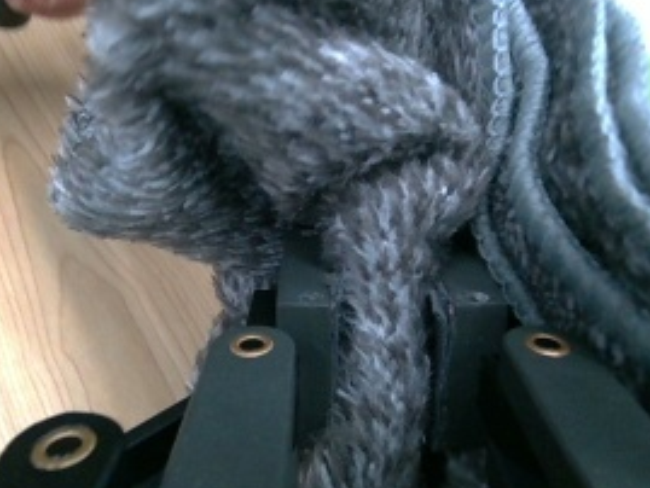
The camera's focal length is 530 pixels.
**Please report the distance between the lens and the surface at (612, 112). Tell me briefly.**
The surface at (612, 112) sits about 0.073 m away.

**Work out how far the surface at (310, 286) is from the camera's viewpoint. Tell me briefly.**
Roughly 0.080 m.

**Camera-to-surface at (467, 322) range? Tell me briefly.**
It's about 0.076 m away.

